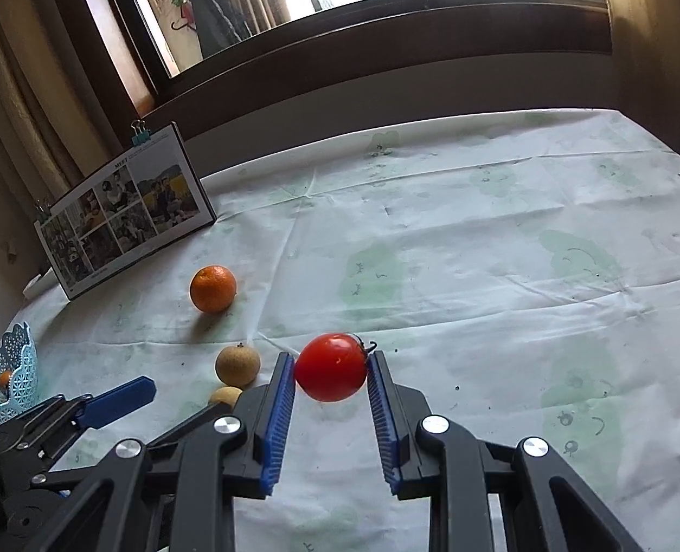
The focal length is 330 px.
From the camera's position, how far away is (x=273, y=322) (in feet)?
0.77

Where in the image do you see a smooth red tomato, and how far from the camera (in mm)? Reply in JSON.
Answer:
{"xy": [332, 368], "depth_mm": 113}

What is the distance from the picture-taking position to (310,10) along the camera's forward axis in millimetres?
1652

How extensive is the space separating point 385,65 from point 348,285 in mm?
558

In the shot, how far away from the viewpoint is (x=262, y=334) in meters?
0.23

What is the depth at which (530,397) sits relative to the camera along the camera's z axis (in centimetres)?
13.8

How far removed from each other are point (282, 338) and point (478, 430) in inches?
5.42

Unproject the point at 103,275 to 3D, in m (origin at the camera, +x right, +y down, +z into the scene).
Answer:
(-0.346, -0.001, 0.400)

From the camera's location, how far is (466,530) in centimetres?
4.3

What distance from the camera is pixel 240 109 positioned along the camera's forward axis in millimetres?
675

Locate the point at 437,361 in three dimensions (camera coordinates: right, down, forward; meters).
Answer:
(0.053, 0.046, 0.172)

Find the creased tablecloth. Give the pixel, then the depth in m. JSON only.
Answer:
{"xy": [497, 299], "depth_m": 0.188}

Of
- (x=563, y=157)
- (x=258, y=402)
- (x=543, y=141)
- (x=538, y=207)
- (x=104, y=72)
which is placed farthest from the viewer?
(x=104, y=72)

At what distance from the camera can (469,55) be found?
1.737 ft

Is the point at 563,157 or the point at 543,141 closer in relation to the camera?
the point at 563,157

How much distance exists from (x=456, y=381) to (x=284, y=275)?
0.16 m

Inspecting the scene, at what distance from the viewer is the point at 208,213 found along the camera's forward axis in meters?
0.40

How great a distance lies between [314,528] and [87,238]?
0.47 meters

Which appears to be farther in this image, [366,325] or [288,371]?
[366,325]
